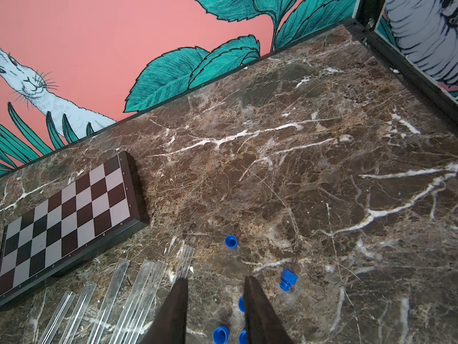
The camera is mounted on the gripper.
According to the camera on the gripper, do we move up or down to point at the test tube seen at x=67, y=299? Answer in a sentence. Head down to aim at the test tube seen at x=67, y=299.
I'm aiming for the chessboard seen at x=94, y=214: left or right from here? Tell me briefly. Hmm, left.
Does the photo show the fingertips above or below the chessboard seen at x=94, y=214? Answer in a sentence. In the photo, the fingertips are below the chessboard seen at x=94, y=214.
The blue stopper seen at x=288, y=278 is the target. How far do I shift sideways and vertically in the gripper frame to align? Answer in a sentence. The sideways and vertical offset from the gripper's axis to the blue stopper seen at x=288, y=278 is 3.3 inches right and 4.1 inches down.
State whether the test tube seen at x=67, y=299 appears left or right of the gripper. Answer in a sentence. For the test tube seen at x=67, y=299, it's left.
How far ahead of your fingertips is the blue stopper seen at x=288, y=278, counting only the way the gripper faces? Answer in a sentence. I'd say 3.3 inches.
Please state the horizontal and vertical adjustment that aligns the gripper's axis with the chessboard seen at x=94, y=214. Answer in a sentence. The alignment correction needed for the chessboard seen at x=94, y=214 in the gripper's own frame is 7.8 inches left and 4.2 inches down.
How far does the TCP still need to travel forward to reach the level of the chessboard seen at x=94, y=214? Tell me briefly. Roughly 7.7 inches.
